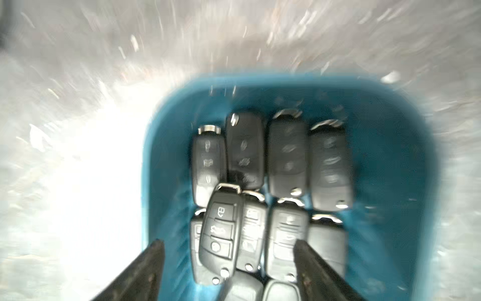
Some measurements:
- After rotating the image 180 degrees, is the black car key located at (329, 156) on the left or right of the fob located at (209, 164)? Answer in JSON.
- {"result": "left"}
- If the image were mirrored left-to-right, which side would the black car key located at (329, 156) be on relative to the fob located at (209, 164), right or left? Answer in JSON.
- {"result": "left"}
